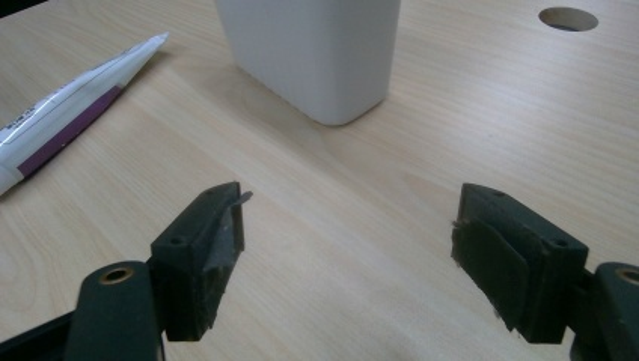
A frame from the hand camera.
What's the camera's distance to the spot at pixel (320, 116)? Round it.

9 inches.

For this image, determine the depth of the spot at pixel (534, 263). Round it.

3 inches.

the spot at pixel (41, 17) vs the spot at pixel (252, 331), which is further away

The spot at pixel (41, 17).

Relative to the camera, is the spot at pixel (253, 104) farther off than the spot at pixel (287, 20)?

Yes.

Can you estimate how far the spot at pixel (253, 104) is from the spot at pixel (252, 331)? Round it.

7 inches.

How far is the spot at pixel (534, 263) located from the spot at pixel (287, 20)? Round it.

7 inches.

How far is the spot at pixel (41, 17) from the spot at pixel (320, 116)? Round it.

16 inches.

